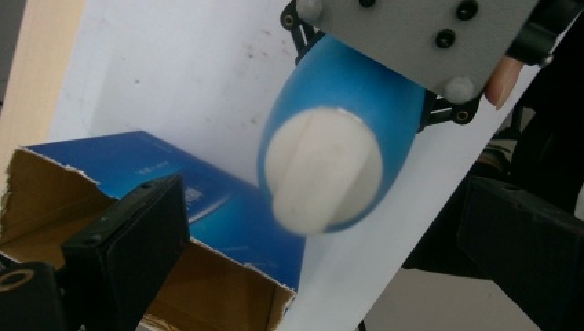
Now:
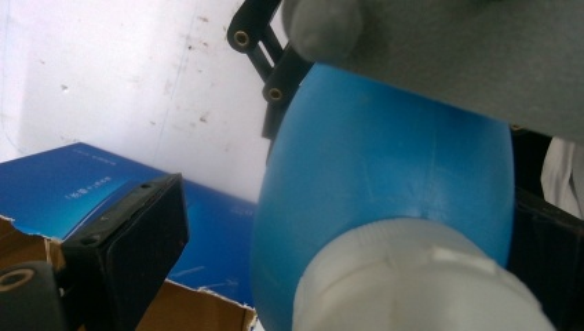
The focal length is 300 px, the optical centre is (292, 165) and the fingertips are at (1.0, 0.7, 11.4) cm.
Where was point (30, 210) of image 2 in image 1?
[110, 177]
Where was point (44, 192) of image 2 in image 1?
[118, 165]
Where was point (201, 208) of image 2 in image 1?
[242, 201]
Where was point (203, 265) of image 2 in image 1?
[247, 245]
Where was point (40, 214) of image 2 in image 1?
[118, 182]
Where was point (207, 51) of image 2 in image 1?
[265, 61]
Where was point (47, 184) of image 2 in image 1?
[119, 160]
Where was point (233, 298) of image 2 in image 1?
[274, 277]
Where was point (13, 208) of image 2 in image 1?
[97, 174]
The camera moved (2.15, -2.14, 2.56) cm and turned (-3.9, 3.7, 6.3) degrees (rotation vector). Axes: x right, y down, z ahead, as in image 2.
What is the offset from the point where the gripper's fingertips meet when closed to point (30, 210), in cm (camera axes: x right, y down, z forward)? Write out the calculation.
Match in image 1: (110, 177)
Lens distortion: small
Without the rotation = (110, 177) rotated by (3.9, -3.7, -6.3) degrees = (84, 178)
Parallax in x = 84 - 30 = 54 px
Pixels from centre = 84 - 292 = -208 px
Depth = (focal length * move right - pixels from centre * move ahead) / parallax = (300 * 2.15 - (-208) * 2.56) / 54 = (645 - (-532.48)) / 54 = 1177.48 / 54 = 21.8 cm
Right of the camera: about -19.2 cm
Down from the camera: about 3.3 cm
From the fingertips = (right, down, depth) - fingertips = (-19.2, 3.3, 21.8) - (1.0, 0.7, 11.4) = (-20.2, 2.6, 10.4) cm
Between the fingers? no
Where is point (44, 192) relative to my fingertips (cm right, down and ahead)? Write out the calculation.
Match in image 1: (118, 165)
Lens distortion: small
Without the rotation = (118, 165) rotated by (3.9, -3.7, -6.3) degrees = (91, 165)
Parallax in x = 91 - 44 = 47 px
Pixels from centre = 91 - 292 = -201 px
Depth = (focal length * move right - pixels from centre * move ahead) / parallax = (300 * 2.15 - (-201) * 2.56) / 47 = (645 - (-514.56)) / 47 = 1159.56 / 47 = 24.7 cm
Right of the camera: about -20.6 cm
Down from the camera: about 2.2 cm
From the fingertips = (right, down, depth) - fingertips = (-20.6, 2.2, 24.7) - (1.0, 0.7, 11.4) = (-21.6, 1.5, 13.3) cm
Between the fingers? no
